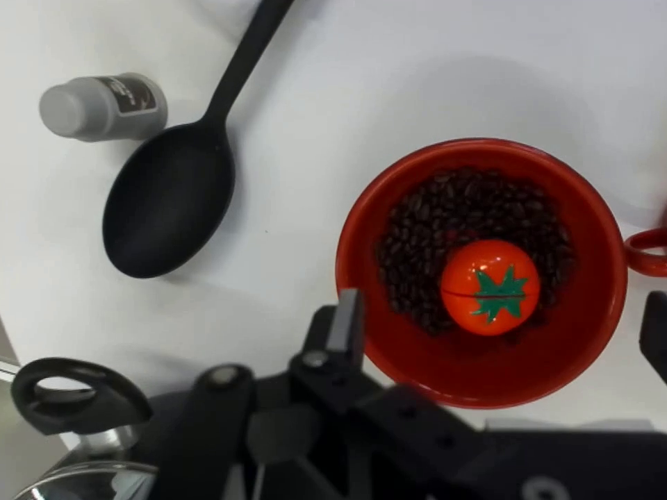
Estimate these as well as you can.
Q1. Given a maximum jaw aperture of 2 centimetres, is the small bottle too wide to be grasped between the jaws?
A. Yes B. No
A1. A

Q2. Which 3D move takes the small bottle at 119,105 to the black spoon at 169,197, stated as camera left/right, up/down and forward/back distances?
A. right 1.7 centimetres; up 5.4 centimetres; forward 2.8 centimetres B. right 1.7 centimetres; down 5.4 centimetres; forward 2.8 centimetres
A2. B

